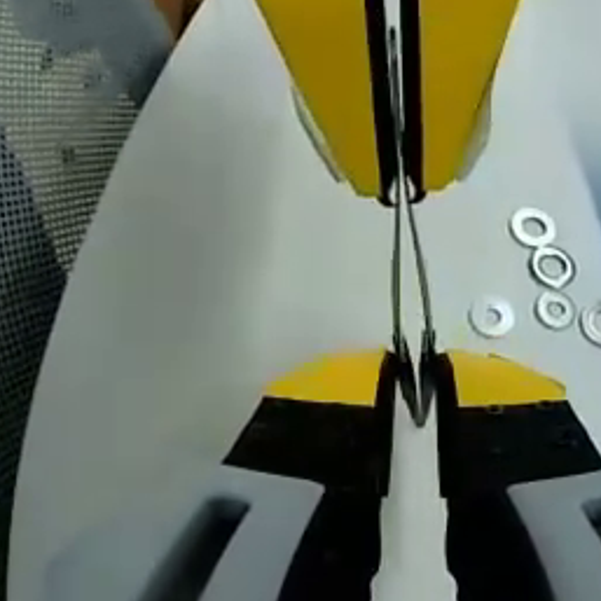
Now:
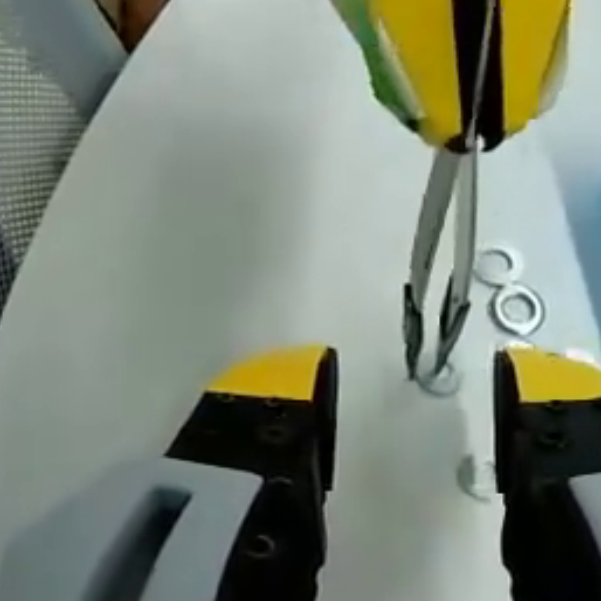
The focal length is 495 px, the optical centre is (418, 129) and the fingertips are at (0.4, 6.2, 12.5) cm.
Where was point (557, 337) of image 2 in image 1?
[586, 290]
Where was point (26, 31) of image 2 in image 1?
[79, 14]
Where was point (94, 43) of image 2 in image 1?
[146, 29]
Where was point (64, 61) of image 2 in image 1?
[116, 46]
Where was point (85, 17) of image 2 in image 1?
[137, 2]
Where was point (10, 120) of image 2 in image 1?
[62, 102]
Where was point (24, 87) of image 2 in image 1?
[76, 70]
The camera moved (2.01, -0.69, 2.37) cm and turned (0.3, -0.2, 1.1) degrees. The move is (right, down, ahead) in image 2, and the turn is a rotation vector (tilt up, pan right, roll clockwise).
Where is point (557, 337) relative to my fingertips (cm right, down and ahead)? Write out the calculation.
Match in image 1: (586, 290)
Lens distortion: too large to triangulate
Depth ≈ 15.1 cm
Right of the camera ≈ 4.7 cm
Down from the camera ≈ 7.0 cm
Offset = (right, down, depth) − fingertips = (4.7, 7.0, 15.1) − (0.4, 6.2, 12.5) = (4.3, 0.8, 2.6) cm
Between the fingers? no
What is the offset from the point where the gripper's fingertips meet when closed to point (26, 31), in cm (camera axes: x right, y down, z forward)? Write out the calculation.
Match in image 1: (79, 14)
Lens distortion: too large to triangulate
Depth ≈ 18.9 cm
Right of the camera ≈ -19.8 cm
Down from the camera ≈ -4.9 cm
Offset = (right, down, depth) − fingertips = (-19.8, -4.9, 18.9) − (0.4, 6.2, 12.5) = (-20.2, -11.1, 6.4) cm
Between the fingers? no
